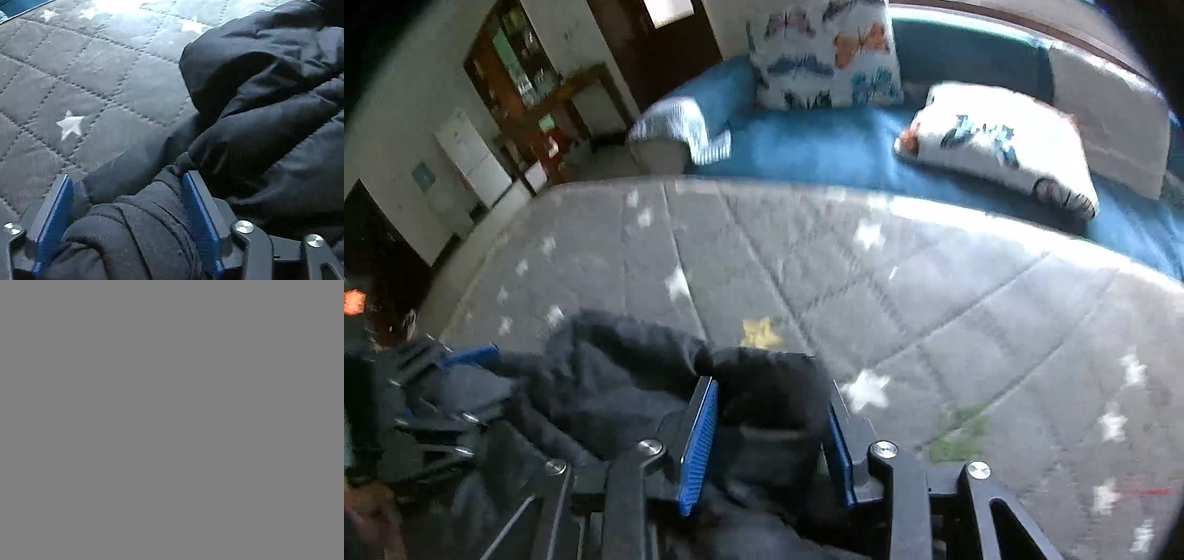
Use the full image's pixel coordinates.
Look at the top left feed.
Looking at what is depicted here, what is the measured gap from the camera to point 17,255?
0.204ft

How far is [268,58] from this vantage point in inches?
6.58

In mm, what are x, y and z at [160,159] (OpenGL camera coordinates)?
(-8, -13, -180)

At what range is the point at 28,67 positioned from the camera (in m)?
0.24

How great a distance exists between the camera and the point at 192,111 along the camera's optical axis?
20.7 centimetres

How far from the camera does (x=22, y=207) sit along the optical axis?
0.18 m

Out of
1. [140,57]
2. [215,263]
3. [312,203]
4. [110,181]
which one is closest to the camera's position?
[215,263]

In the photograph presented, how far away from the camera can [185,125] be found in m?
0.19

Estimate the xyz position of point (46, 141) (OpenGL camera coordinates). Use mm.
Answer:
(-107, -3, -202)

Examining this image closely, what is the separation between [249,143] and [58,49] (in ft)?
0.73

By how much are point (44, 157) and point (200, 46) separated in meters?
0.16

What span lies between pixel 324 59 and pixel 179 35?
0.477ft

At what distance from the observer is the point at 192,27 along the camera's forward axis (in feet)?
0.81

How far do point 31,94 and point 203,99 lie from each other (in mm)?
169

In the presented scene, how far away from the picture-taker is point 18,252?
0.06m

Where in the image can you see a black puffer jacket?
[311, 123]

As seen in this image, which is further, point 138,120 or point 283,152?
point 138,120

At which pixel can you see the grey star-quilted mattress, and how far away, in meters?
(42, 80), 0.231 meters

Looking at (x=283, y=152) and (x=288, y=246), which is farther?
(x=283, y=152)
